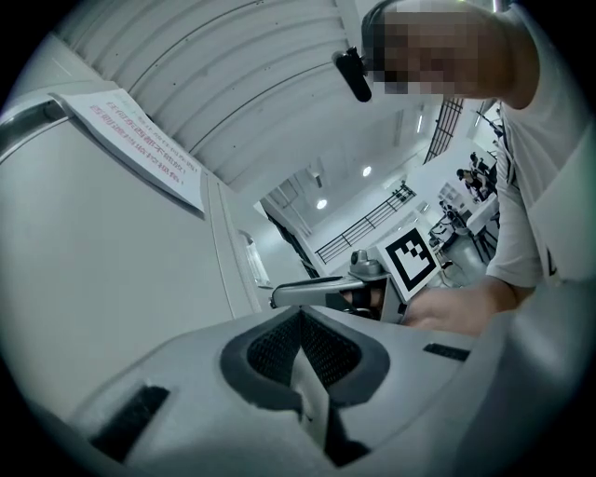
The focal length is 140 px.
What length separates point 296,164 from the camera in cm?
123.7

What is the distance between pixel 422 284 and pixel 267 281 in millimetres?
208

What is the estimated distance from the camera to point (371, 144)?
4.678 meters

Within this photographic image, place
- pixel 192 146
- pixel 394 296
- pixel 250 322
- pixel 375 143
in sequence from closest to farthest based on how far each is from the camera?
pixel 250 322 < pixel 394 296 < pixel 192 146 < pixel 375 143

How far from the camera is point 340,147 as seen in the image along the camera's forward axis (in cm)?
437.9

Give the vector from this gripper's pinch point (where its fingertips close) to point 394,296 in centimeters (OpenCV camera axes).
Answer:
(8.7, 0.5, 0.7)

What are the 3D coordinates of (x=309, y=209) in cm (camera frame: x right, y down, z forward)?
(47.2, -123.2, 595.7)

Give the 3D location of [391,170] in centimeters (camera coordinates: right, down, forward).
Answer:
(490.3, -352.9, 620.5)

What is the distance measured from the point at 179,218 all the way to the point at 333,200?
6.698 meters

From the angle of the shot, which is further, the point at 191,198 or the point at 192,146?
the point at 192,146

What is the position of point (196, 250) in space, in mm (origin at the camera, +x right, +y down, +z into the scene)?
(-101, 12, 120)

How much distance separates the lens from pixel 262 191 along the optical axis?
1.290 metres

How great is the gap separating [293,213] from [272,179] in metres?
4.107

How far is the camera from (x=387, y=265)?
124 mm

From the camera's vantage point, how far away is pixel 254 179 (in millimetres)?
1177

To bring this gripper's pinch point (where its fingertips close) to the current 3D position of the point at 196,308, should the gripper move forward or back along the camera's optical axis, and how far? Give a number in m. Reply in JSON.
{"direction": "back", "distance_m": 0.026}

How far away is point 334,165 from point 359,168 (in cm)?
149.9

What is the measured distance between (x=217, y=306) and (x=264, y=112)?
143.0 cm

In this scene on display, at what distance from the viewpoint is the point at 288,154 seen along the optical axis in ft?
3.867

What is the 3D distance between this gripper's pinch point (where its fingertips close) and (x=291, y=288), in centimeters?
4.0

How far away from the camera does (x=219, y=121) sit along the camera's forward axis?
0.839 m

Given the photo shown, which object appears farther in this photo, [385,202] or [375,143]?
[385,202]

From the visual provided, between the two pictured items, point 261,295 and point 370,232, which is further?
point 370,232

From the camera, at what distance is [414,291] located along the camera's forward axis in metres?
0.115

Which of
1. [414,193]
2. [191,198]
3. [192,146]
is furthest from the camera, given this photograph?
[414,193]

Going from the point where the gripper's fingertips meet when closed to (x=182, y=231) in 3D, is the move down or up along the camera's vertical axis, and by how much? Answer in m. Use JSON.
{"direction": "up", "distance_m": 0.059}

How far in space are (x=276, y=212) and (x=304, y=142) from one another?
3.475 m
